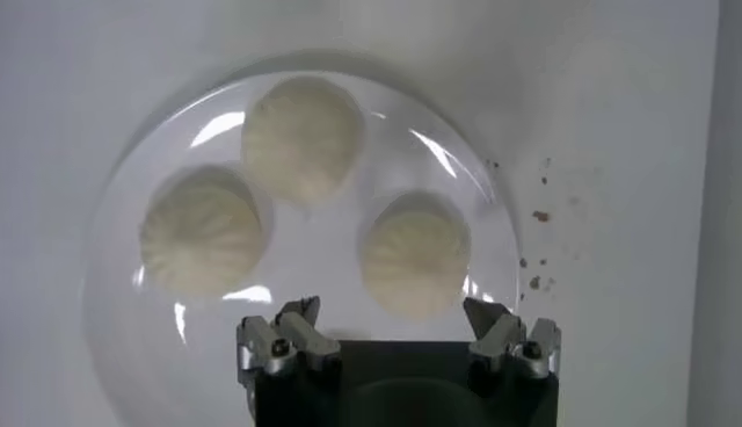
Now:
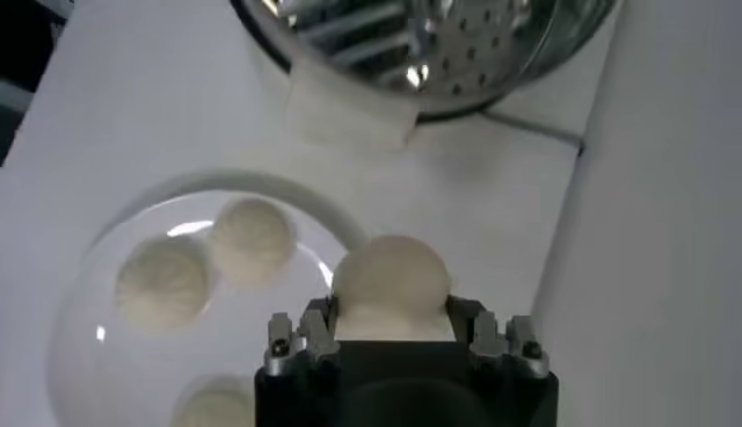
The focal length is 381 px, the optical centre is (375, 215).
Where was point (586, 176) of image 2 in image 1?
out of view
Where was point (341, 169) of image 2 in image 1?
[395, 3]
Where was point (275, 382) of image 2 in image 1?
on the gripper
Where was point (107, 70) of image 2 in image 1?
out of view
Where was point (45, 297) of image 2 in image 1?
[64, 290]
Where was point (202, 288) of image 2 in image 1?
[256, 224]
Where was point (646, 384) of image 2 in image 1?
out of view
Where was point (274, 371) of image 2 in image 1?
on the gripper
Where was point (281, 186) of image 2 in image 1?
[317, 52]
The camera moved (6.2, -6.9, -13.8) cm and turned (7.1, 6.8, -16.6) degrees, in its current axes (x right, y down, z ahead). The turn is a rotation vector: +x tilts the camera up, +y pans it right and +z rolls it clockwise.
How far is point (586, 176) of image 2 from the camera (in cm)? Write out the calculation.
Same point in image 1: out of view, so can't triangulate
Depth by eye ≈ 49.6 cm
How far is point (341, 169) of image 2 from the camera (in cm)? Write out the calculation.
Same point in image 1: (395, 3)
Lens distortion: small
Corrected for the turn = (395, 3) rotated by (-7.1, -6.8, 16.6) degrees = (400, 69)
Disparity in y = 69 - 169 = -100 px
Pixels from centre = 69 - 215 = -146 px
Depth = (focal length * move down - pixels from centre * move ahead) / disparity = (381 * (-6.9) - (-146) * (-13.8)) / (-100) = (-2628.9 - 2014.8) / (-100) = -4643.7 / (-100) = 46.4 cm
